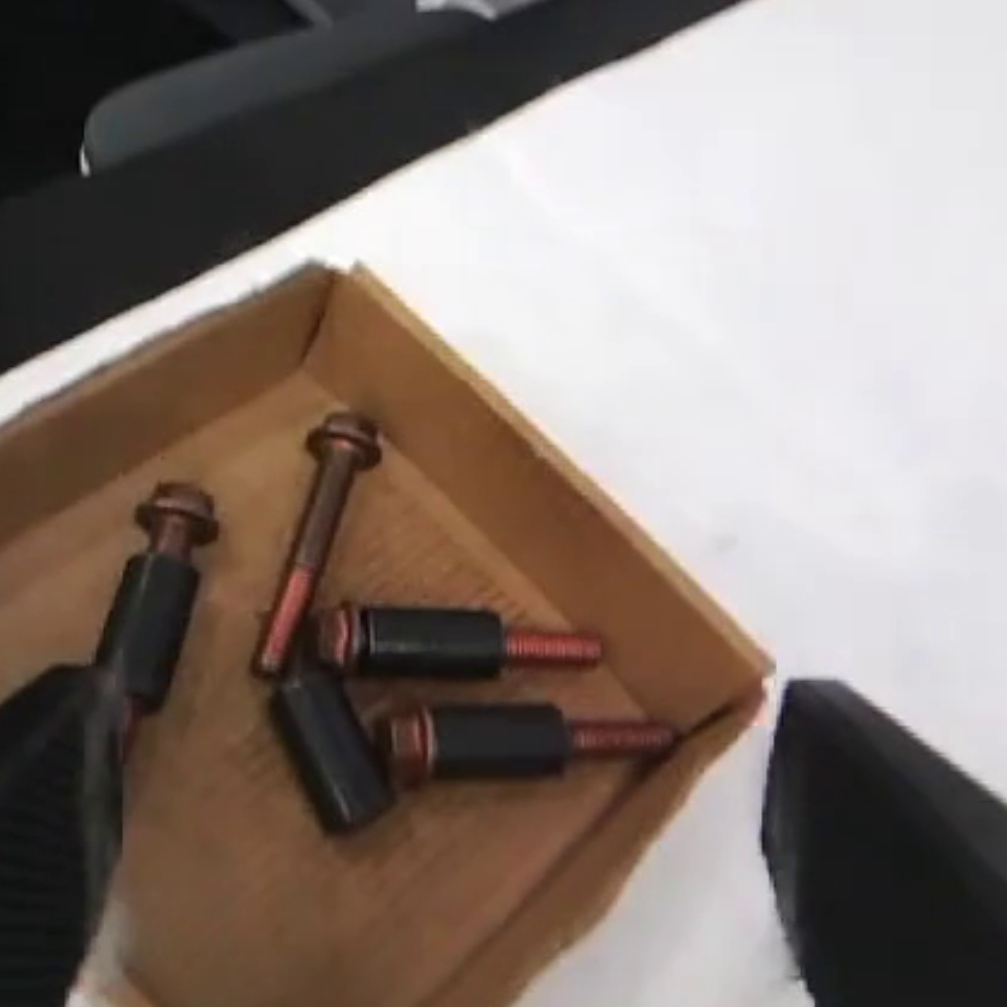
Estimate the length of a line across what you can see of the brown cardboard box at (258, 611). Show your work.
Physical size: about 16.3 cm
Endpoints: (74, 386), (545, 963)
Apparent size = sqrt((545 - 74)^2 + (963 - 386)^2) = 745 px
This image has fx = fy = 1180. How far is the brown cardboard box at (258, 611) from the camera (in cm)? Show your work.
Distance from the camera = focal length * physical size / apparent size = 1180 * 16.3 / 745 = 25.8 cm
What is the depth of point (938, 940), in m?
0.086
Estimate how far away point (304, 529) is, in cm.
30.1
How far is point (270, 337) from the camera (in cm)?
31.6
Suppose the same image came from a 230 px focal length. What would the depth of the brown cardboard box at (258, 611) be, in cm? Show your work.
Distance from the camera = focal length * physical size / apparent size = 230 * 16.3 / 745 = 5.0 cm
